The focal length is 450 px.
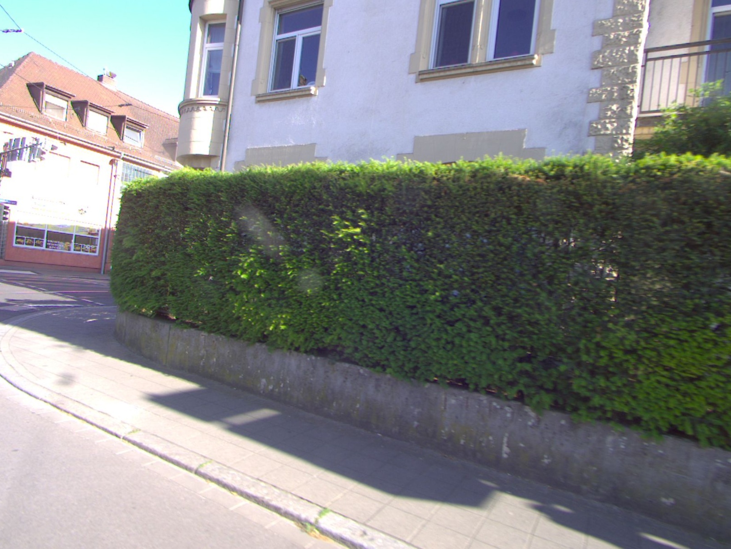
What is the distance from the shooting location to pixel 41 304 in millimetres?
11608

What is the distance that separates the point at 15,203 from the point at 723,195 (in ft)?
98.7

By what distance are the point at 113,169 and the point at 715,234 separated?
31896 mm

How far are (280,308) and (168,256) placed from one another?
213 centimetres

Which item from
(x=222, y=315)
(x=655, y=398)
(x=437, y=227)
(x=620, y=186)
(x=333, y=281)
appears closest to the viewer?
(x=655, y=398)

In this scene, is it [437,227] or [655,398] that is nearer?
[655,398]

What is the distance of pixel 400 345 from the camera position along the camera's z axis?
165 inches

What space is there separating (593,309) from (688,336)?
2.03 ft

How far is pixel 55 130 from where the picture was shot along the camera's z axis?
83.7ft

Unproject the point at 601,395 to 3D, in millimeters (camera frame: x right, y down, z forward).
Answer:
(1769, 872, 3377)

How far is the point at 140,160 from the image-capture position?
29.9 m

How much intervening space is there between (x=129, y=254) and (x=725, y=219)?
7028 millimetres

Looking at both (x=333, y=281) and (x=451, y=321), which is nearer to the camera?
(x=451, y=321)

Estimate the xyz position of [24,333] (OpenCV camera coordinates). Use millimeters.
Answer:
(-5626, 939, 7385)

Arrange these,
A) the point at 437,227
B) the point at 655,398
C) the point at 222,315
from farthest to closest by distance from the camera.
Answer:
the point at 222,315 > the point at 437,227 > the point at 655,398

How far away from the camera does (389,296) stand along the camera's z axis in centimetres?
425

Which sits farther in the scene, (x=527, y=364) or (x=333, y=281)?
(x=333, y=281)

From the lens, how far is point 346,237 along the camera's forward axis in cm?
451

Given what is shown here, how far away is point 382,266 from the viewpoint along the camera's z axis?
432 centimetres

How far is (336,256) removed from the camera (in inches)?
183

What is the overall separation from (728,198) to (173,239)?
19.1 ft

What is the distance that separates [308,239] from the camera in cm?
477

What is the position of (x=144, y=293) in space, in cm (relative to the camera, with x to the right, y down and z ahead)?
(-310, 26, 629)
